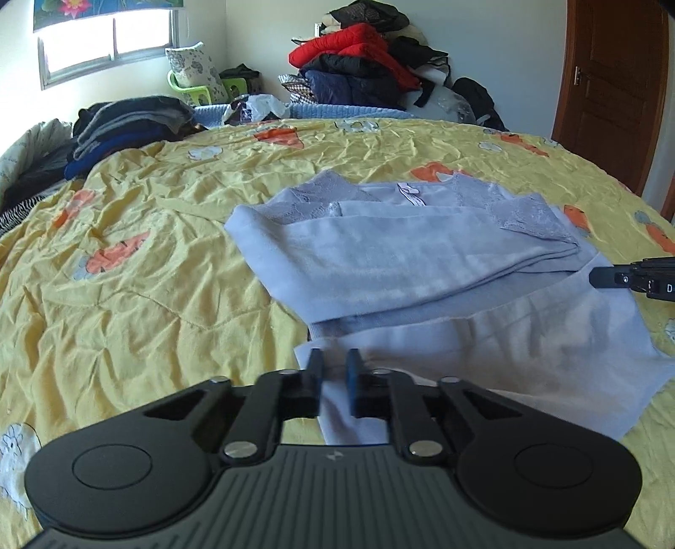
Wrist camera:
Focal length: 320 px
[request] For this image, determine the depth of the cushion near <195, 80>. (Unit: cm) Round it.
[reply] 158
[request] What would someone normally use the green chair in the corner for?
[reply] Sitting on
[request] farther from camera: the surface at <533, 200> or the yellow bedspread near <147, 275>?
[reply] surface at <533, 200>
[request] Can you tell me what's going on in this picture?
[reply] A black gripper is over a partly folded pale lilac garment on a bed with a yellow patterned cover, with piles of clothes, a window and a door in the background.
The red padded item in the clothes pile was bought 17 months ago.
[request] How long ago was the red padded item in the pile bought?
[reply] 17 months ago
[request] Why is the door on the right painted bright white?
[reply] The door isn't white; it's dark brown.
